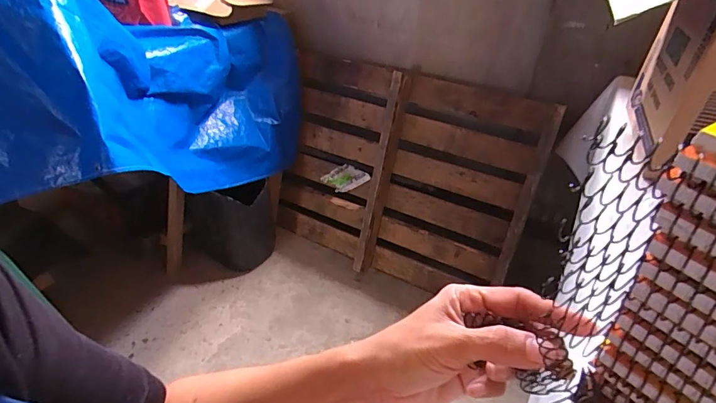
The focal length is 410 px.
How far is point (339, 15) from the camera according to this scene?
146.2 cm

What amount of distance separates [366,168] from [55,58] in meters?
0.98

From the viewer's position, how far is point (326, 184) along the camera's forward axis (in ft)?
5.18

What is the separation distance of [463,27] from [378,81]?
32.0cm

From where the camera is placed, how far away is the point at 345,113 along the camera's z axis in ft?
4.91

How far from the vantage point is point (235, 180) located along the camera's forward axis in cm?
132.1

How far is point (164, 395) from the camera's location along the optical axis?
30.9 centimetres

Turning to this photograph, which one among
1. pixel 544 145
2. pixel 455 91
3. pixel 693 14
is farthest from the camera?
pixel 455 91

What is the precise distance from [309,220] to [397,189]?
408 millimetres

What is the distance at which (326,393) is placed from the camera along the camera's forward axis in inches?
10.42

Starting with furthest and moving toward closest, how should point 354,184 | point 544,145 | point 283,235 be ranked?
point 283,235 > point 354,184 > point 544,145

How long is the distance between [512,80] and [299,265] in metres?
1.00

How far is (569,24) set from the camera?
3.443 ft

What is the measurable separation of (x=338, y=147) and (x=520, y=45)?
687 millimetres

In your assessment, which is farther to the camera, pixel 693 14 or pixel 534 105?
pixel 534 105

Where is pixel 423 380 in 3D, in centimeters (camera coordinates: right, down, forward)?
(3.7, 10.3, 23.4)

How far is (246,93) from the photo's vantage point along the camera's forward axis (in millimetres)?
1380

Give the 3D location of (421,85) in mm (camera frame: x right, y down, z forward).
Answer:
(213, -388, 1358)

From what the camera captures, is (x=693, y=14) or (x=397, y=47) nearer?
(x=693, y=14)

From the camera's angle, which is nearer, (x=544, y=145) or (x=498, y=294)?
(x=498, y=294)

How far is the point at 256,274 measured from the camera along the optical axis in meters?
1.52

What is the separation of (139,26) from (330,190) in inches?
31.93

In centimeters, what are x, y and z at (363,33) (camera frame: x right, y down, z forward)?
(1.9, -59.8, 144.5)
